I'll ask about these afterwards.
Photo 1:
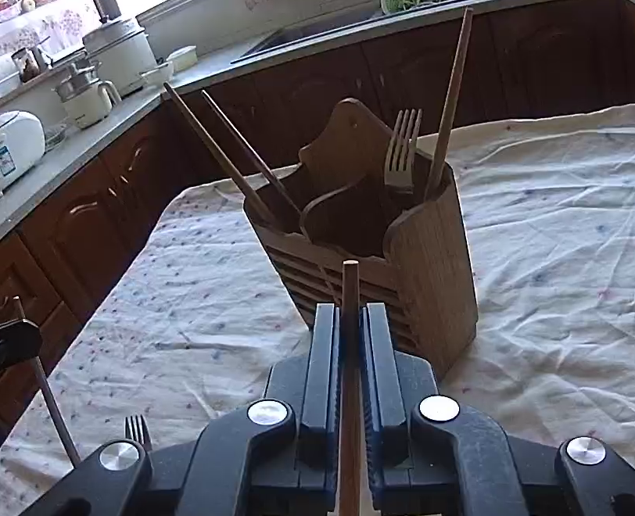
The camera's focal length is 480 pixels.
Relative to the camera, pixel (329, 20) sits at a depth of 158.0 cm.
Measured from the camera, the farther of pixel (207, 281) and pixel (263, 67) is pixel (263, 67).
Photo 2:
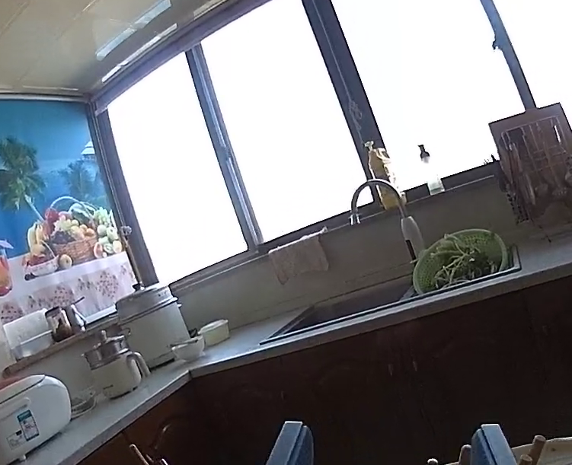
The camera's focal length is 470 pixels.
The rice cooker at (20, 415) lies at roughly 112.1 cm from the camera.
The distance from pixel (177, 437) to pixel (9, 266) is 105.3 cm.
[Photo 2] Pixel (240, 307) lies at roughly 203.0 cm from the camera.
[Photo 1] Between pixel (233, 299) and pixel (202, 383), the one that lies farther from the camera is pixel (233, 299).
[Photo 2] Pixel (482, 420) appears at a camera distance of 111.0 cm.
